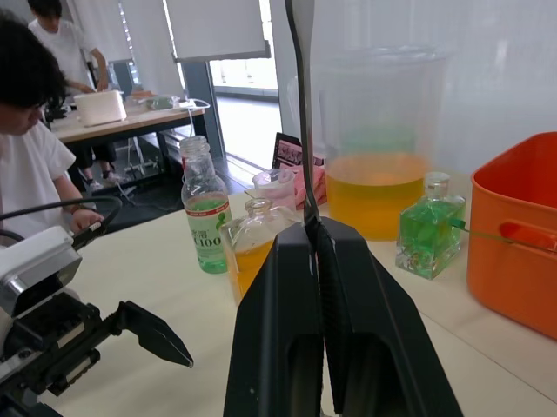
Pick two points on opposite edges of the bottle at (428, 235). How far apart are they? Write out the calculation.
True size ≈ 14.1 cm
Edges: (423, 276), (438, 172)
Apparent size = √((438 - 423)² + (276 - 172)²) = 105 px
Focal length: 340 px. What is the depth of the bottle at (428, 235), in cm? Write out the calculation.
Depth = focal length · true size / apparent size = 340 · 14.1 / 105 = 45.7 cm
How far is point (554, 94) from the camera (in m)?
0.652
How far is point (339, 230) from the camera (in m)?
0.082
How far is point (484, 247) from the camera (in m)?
0.357
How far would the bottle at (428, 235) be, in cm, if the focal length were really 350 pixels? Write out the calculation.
Depth = focal length · true size / apparent size = 350 · 14.1 / 105 = 47.0 cm
